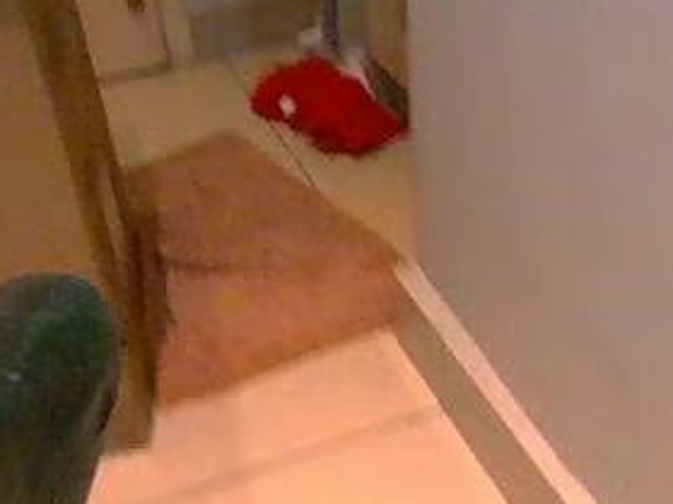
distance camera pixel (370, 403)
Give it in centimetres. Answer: 93.8 cm
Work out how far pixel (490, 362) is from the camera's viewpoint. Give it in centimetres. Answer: 86.1 cm
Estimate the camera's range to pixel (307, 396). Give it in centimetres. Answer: 95.3 cm
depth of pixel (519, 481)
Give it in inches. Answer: 31.9 in
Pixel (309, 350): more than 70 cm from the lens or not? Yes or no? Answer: yes
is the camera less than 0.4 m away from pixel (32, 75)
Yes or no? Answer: no
